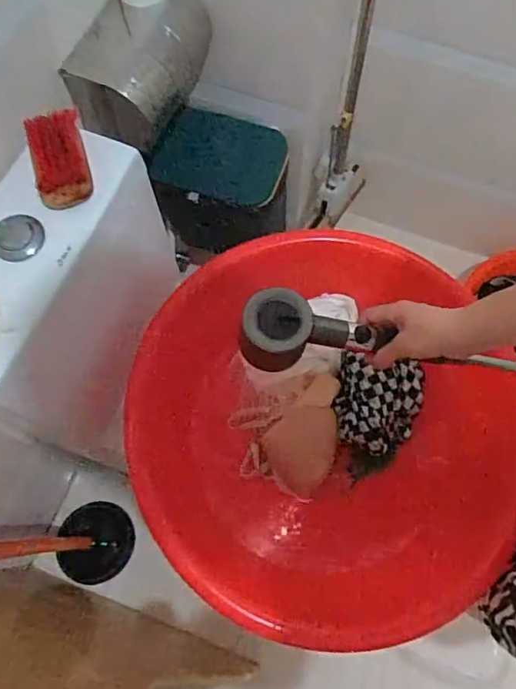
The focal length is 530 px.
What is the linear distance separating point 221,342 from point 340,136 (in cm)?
53.1

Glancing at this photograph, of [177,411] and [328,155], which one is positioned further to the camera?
[328,155]

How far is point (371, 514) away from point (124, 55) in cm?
75.8

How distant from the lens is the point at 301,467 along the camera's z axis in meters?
0.803

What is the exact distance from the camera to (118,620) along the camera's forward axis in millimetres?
1085

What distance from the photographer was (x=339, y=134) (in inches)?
41.12

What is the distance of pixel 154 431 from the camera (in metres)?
0.778

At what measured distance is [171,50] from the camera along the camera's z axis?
2.590ft

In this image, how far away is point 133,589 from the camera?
3.755 feet

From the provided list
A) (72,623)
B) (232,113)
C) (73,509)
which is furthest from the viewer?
(73,509)

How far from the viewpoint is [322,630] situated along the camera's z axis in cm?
60.8

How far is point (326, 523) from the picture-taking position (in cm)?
77.6

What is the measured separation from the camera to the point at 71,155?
603mm

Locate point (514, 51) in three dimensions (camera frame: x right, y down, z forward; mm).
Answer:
(498, -569, 990)

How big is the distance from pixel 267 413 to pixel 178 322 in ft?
0.629

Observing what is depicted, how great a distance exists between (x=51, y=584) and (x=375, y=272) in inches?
34.97

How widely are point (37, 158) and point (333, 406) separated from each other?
1.672 ft

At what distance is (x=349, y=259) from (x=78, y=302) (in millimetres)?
462

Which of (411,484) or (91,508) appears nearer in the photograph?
(411,484)

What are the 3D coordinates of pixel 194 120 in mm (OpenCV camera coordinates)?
(-104, -366, 853)

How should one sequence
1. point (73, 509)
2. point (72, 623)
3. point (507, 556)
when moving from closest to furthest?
point (507, 556), point (72, 623), point (73, 509)

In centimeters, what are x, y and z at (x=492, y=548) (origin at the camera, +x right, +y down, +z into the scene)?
(32.6, 28.2, 72.8)

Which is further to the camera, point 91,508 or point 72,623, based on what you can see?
point 91,508
